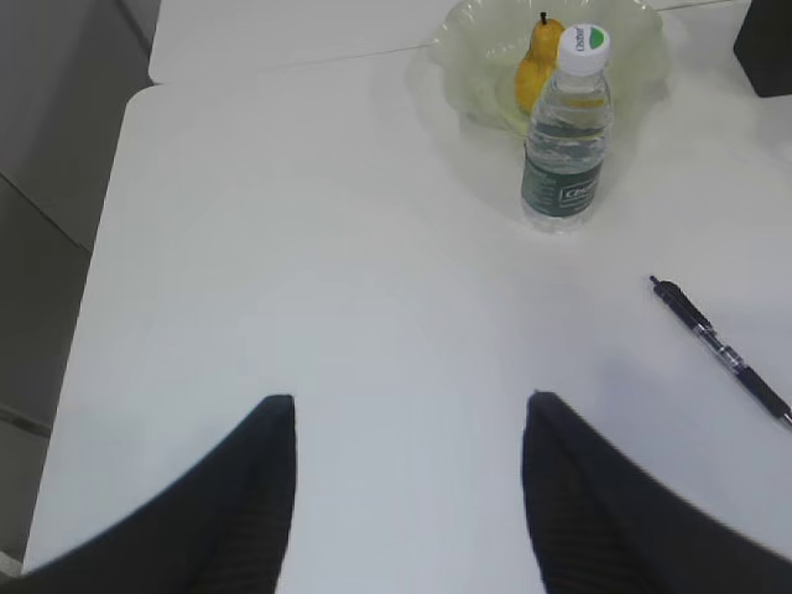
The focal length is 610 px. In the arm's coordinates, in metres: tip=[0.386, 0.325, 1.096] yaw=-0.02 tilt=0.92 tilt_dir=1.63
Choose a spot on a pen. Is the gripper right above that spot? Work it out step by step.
Pen: pixel (672, 296)
Spot straight below the gripper: (450, 585)
Error right in the image ~ 0.178 m
Error up in the image ~ 0.199 m
Image right, in the arm's axes = (cos(yaw), sin(yaw)) = (cos(-0.02), sin(-0.02)) = (1.000, -0.020)
Image up, in the arm's axes = (-sin(yaw), cos(yaw)) = (0.020, 1.000)
Move = error right * image right + error up * image up = 0.178 * (1.000, -0.020) + 0.199 * (0.020, 1.000) = (0.182, 0.195) m
Target = tip + move = (0.386, 0.325) + (0.182, 0.195) = (0.568, 0.520) m
Distance to move = sqrt(0.182**2 + 0.195**2) = 0.267 m
Lined up (within 0.02 m)? 0.267 >= 0.02, so no
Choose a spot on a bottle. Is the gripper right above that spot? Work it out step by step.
Bottle: pixel (573, 111)
Spot straight below the gripper: (450, 585)
Error right in the image ~ 0.097 m
Error up in the image ~ 0.277 m
Image right, in the arm's axes = (cos(yaw), sin(yaw)) = (cos(-0.02), sin(-0.02)) = (1.000, -0.020)
Image up, in the arm's axes = (-sin(yaw), cos(yaw)) = (0.020, 1.000)
Move = error right * image right + error up * image up = 0.097 * (1.000, -0.020) + 0.277 * (0.020, 1.000) = (0.103, 0.275) m
Target = tip + move = (0.386, 0.325) + (0.103, 0.275) = (0.489, 0.600) m
Distance to move = sqrt(0.103**2 + 0.275**2) = 0.294 m
Lined up (within 0.02 m)? 0.294 >= 0.02, so no
